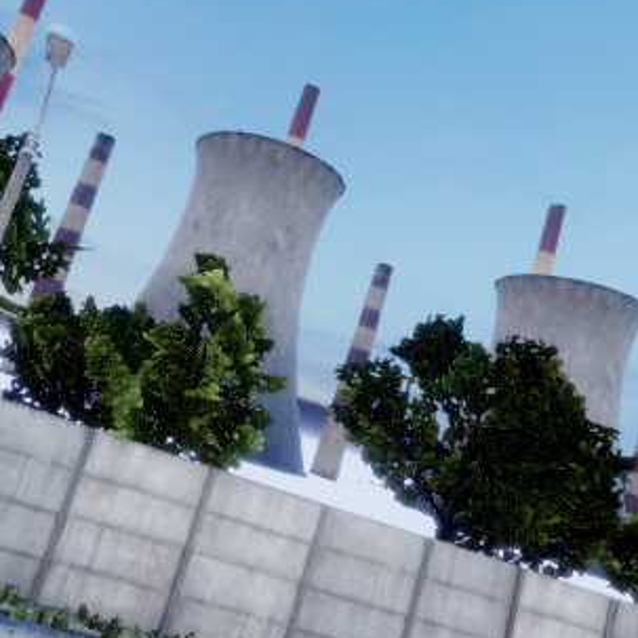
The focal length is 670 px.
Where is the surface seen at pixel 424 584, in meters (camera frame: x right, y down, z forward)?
(2.36, 6.44, 17.60)

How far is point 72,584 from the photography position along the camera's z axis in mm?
13910

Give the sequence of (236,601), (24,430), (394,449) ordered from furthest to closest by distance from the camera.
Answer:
(394,449) > (236,601) > (24,430)

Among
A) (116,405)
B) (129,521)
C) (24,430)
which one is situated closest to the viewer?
(24,430)

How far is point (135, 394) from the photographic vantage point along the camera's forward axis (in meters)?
18.2

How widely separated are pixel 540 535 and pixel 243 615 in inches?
355

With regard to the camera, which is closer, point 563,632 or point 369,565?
point 369,565

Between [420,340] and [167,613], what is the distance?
41.1ft

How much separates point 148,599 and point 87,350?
6.21 m

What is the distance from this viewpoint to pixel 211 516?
50.0ft

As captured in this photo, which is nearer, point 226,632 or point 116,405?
point 226,632

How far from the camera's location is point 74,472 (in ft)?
45.9

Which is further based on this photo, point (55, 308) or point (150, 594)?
point (55, 308)

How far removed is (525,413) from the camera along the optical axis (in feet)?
64.7

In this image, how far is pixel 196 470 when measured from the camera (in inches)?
596

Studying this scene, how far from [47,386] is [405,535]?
10.5 m

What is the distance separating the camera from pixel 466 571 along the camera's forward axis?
714 inches

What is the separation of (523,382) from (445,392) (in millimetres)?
2404

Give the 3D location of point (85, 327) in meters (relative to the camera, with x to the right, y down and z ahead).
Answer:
(-7.50, 0.30, 20.52)

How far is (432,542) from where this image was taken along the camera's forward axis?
690 inches

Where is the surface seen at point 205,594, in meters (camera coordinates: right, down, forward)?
(-2.64, 6.11, 15.13)

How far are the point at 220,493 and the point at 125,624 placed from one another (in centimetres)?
336

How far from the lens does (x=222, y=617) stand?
50.1 ft
